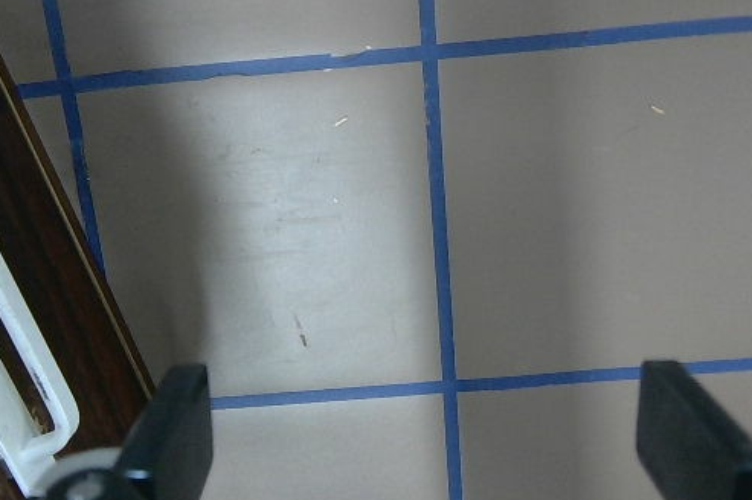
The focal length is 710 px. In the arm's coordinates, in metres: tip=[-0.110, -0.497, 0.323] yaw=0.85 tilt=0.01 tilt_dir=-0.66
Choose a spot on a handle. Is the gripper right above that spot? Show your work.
Handle: at (29, 450)
Where the gripper would land: (399, 158)
Offset right in the picture ≈ -0.179 m
Offset up in the picture ≈ -0.110 m
Picture right, in the arm's axes = (cos(yaw), sin(yaw)) = (cos(0.85), sin(0.85)) = (0.660, 0.751)
Picture up, in the arm's axes = (-sin(yaw), cos(yaw)) = (-0.751, 0.660)
Move = offset right × picture right + offset up × picture up = -0.179 × (0.660, 0.751) + (-0.110) × (-0.751, 0.660) = (-0.036, -0.207) m
New position = tip + move = (-0.110, -0.497) + (-0.036, -0.207) = (-0.146, -0.704) m
Length of the move = √((-0.036)² + (-0.207)²) = 0.210 m
Lined up (within 0.02 m)? 0.210 ≥ 0.02, so no
